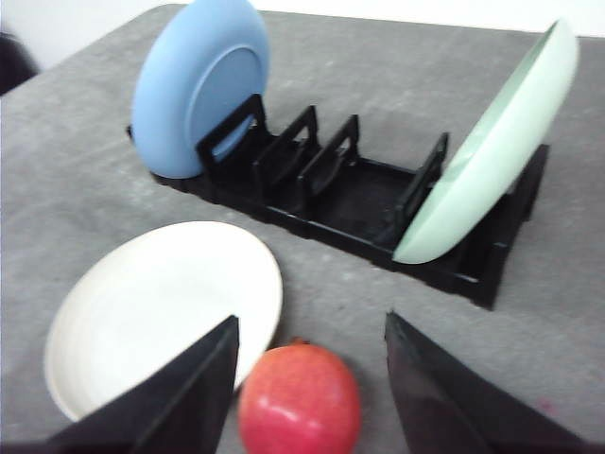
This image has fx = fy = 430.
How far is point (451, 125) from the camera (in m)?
0.505
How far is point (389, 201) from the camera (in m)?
0.426
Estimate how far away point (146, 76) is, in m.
0.338
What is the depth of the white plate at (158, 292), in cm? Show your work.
True size ~ 20.3 cm
Edges: (48, 338), (281, 290)
Size in the image = sqrt((281 - 48)**2 + (338 - 290)**2) = 238 px
Depth = focal length * true size / size in the image = 430 * 20.3 / 238 = 36.7 cm
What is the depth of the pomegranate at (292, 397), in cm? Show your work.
True size ~ 7.2 cm
Edges: (240, 397), (358, 397)
Size in the image = 358 - 240 = 118 px
Depth = focal length * true size / size in the image = 430 * 7.2 / 118 = 26.2 cm
